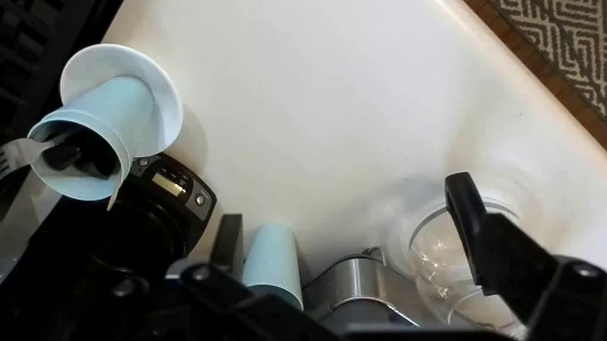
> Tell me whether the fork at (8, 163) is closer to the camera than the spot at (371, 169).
Yep
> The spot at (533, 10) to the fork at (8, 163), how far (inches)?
56.1 inches
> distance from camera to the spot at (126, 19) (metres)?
0.458 metres
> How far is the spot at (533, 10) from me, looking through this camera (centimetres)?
133.9 centimetres
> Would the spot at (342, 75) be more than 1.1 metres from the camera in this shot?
Nope
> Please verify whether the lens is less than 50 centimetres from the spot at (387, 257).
Nope
